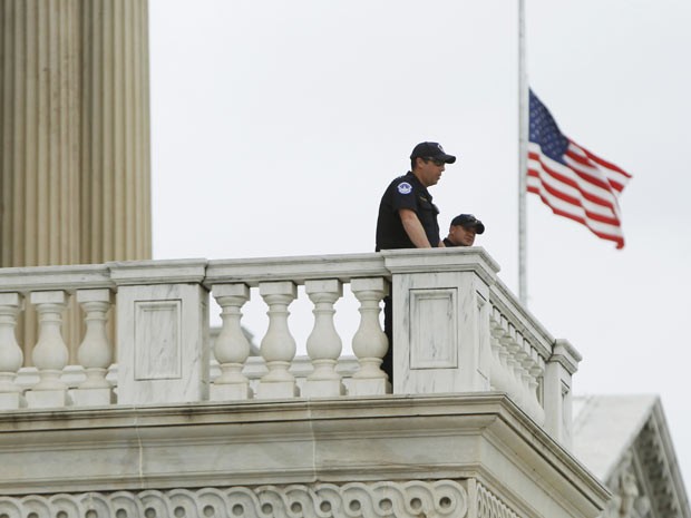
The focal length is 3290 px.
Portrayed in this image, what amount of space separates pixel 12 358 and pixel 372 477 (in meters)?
3.41

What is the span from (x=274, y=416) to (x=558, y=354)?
5.23 meters

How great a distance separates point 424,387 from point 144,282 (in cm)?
265

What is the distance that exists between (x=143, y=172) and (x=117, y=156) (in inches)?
17.6

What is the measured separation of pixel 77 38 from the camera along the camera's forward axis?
37750 millimetres

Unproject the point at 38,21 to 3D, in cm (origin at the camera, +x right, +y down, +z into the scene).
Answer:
(-348, -269, 3731)

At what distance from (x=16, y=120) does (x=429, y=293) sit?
10508 millimetres

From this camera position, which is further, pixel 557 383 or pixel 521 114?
pixel 521 114

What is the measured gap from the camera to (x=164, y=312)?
91.9 feet

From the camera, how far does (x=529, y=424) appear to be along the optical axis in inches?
1106

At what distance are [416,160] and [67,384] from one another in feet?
12.0

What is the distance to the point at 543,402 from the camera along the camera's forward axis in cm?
3173

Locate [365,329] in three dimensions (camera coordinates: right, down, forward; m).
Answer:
(0.16, 0.59, 27.67)

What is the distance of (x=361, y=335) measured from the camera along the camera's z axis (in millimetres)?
27641

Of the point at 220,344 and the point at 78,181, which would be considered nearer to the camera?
the point at 220,344

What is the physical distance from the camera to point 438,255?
89.8 ft

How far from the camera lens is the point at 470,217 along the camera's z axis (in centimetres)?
3030

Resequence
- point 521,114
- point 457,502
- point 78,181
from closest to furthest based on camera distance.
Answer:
point 457,502
point 78,181
point 521,114

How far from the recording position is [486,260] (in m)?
27.7

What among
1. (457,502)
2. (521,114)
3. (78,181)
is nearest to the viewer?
(457,502)

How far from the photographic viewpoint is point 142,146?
37.7 metres

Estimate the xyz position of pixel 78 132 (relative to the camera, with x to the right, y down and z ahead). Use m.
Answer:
(-3.03, -1.44, 37.41)

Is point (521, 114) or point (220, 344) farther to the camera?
point (521, 114)
